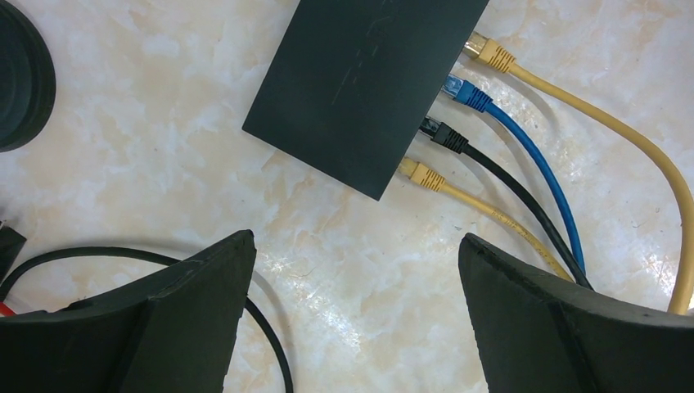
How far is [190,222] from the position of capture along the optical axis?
0.263m

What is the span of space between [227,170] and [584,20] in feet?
0.854

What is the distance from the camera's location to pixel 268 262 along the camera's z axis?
26.5cm

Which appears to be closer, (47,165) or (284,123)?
(284,123)

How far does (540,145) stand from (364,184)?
0.126m

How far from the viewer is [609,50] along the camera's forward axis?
22.9cm

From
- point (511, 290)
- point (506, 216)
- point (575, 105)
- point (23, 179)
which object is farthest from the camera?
point (23, 179)

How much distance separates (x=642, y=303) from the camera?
0.257 meters

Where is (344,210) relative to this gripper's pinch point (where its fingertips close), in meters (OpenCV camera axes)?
(-0.006, -0.009, 0.107)

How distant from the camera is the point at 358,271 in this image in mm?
263

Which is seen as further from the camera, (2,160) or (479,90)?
(2,160)

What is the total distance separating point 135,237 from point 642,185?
0.369 m

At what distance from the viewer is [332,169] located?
0.738 feet

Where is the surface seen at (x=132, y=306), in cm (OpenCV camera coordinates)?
(-4.6, 2.3, 7.3)

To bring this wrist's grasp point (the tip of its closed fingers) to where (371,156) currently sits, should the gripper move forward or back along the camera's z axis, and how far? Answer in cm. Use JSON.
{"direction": "forward", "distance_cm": 7.3}

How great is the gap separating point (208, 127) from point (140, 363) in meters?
0.205

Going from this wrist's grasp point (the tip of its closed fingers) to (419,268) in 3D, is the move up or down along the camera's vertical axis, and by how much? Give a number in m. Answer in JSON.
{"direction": "down", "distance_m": 0.033}

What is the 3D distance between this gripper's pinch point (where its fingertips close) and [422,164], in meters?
0.104

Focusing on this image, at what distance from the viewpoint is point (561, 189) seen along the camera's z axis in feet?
0.807

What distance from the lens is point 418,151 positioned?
0.246 meters

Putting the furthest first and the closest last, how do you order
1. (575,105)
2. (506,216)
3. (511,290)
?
(506,216) → (575,105) → (511,290)

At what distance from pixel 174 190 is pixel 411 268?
0.602ft

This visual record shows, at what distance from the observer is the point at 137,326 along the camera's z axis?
0.071 m

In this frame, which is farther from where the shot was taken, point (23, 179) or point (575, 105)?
point (23, 179)

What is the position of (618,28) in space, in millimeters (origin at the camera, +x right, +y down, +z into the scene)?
(172, -109, 227)

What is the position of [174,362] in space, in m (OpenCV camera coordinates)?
(-0.044, 0.041, 0.086)

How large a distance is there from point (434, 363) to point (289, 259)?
0.458 feet
